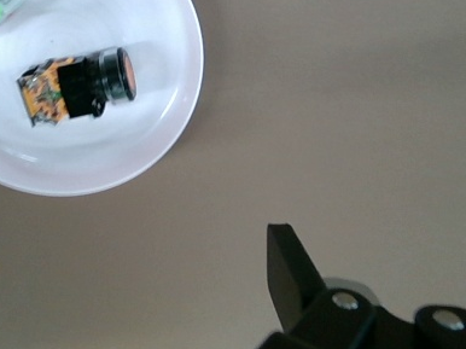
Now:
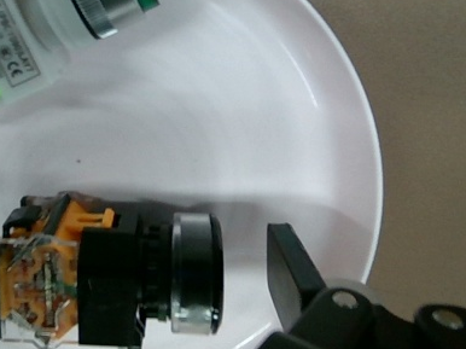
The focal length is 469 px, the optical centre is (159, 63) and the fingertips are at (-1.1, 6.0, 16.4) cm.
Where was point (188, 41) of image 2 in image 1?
out of view
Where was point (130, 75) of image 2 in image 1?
out of view
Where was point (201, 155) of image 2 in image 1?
[111, 23]
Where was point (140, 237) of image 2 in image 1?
[86, 64]
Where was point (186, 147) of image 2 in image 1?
[103, 20]
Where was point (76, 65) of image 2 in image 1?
out of view
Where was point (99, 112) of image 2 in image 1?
[55, 13]
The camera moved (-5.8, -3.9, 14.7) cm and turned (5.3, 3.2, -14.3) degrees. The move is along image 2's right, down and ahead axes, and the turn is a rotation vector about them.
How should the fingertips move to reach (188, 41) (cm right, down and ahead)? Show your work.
Same point in image 1: out of view, so can't triangulate
Depth ≈ 15.0 cm
Right of the camera = (x − centre x) × depth ÷ focal length = (188 − 159) × 15.0 ÷ 469 = 0.9 cm
Down from the camera = (y − centre y) × depth ÷ focal length = (41 − 63) × 15.0 ÷ 469 = -0.7 cm
Offset = (right, down, depth) − fingertips = (0.9, -0.7, 15.0) − (-1.1, 6.0, 16.4) = (2.0, -6.7, -1.4) cm
Between the fingers? no
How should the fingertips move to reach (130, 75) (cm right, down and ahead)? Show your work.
Same point in image 1: out of view, so can't triangulate
Depth ≈ 15.2 cm
Right of the camera = (x − centre x) × depth ÷ focal length = (130 − 159) × 15.2 ÷ 469 = -0.9 cm
Down from the camera = (y − centre y) × depth ÷ focal length = (75 − 63) × 15.2 ÷ 469 = 0.4 cm
Offset = (right, down, depth) − fingertips = (-0.9, 0.4, 15.2) − (-1.1, 6.0, 16.4) = (0.2, -5.6, -1.2) cm
Between the fingers? no
